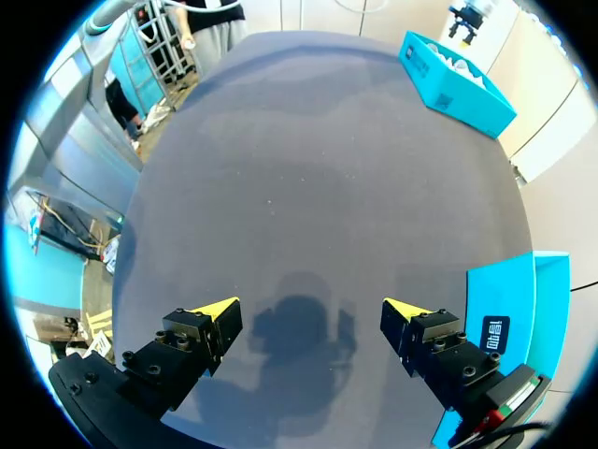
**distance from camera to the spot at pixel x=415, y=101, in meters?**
0.378

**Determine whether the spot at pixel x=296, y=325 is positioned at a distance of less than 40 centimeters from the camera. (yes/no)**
Yes

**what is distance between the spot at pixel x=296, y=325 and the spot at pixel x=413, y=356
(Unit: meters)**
0.190

